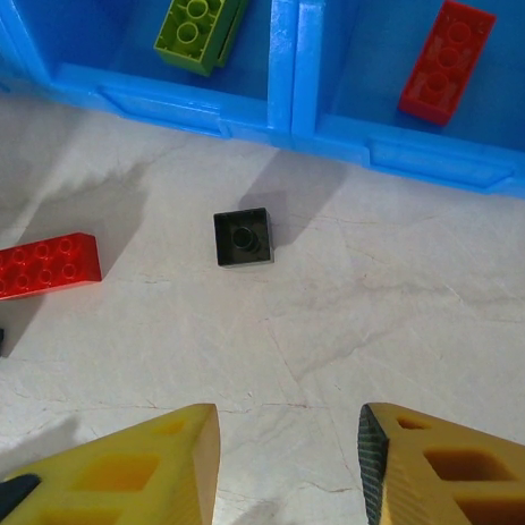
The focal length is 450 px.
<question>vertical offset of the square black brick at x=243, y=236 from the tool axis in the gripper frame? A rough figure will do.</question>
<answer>You'd move 32 mm down.</answer>
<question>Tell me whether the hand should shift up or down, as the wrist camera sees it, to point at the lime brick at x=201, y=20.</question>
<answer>Up in the wrist-cam view.</answer>
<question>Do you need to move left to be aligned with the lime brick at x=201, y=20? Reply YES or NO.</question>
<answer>YES</answer>
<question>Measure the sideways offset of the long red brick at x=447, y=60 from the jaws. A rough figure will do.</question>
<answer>Approximately 94 mm right.</answer>
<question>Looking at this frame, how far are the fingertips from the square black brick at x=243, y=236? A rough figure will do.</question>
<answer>Close to 180 mm.</answer>
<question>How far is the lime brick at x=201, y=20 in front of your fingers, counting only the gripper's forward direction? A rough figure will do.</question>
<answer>Roughly 230 mm ahead of the tips.</answer>
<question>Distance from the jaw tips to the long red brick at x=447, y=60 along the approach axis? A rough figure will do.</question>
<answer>217 mm along the approach axis.</answer>
